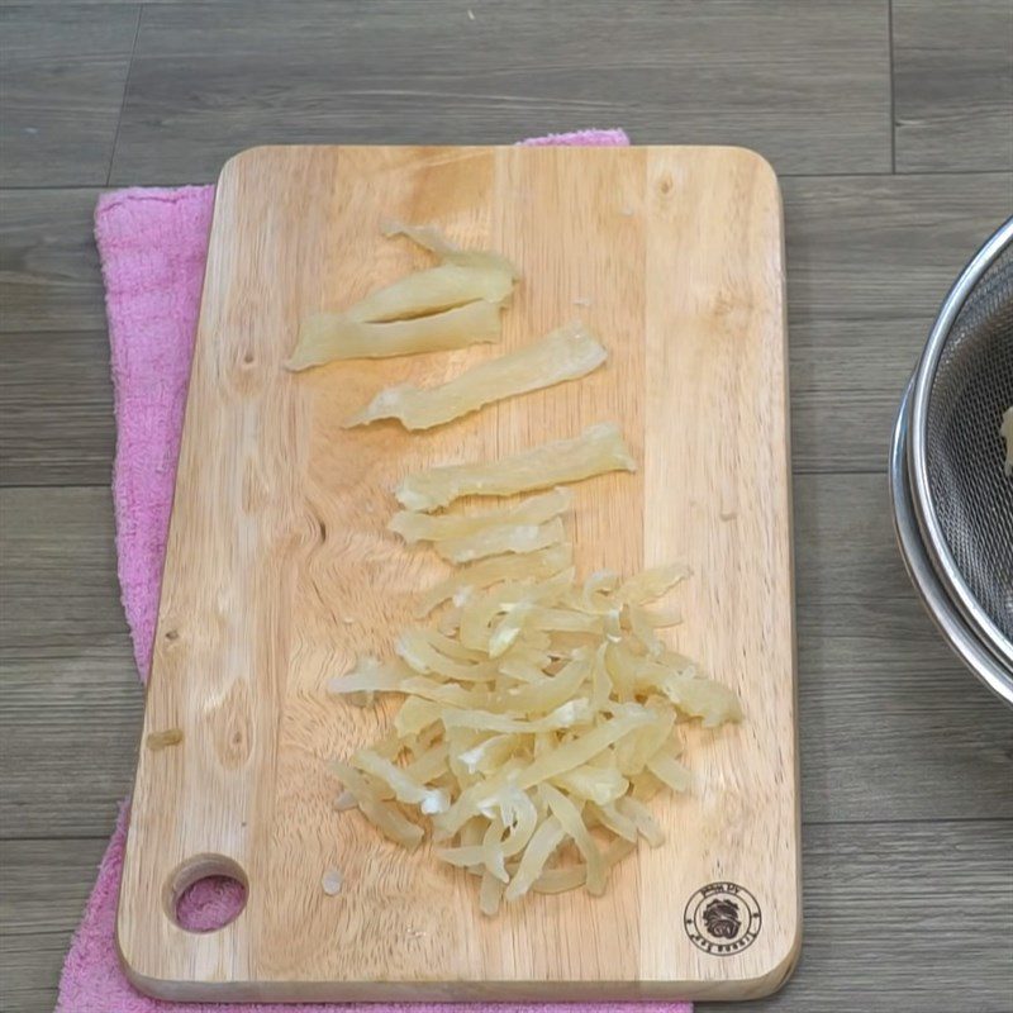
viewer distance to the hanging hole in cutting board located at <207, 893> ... 0.96 m
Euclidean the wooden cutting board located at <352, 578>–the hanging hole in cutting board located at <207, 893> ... 0.14 m
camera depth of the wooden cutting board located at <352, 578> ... 0.99 m
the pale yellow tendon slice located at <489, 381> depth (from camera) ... 1.02 m
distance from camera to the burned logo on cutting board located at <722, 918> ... 0.92 m
